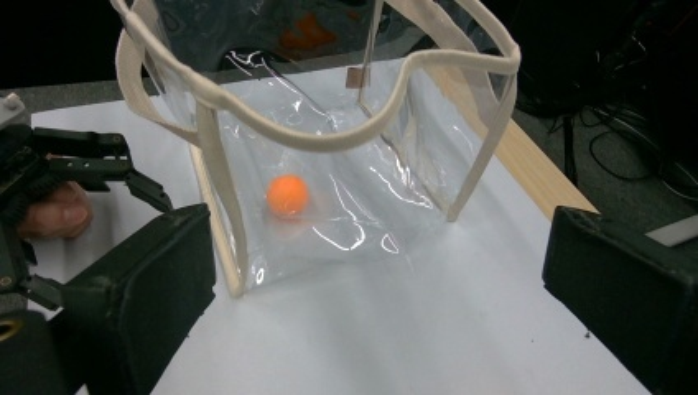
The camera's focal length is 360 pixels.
Is the orange ball at pixel <287, 191> more than 60 mm wide from edge to edge? Format: JSON
=> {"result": false}
With respect to the orange ball at pixel <287, 191>, does the bag at pixel <339, 99> appear down or up in the frame? Format: JSON
=> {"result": "up"}
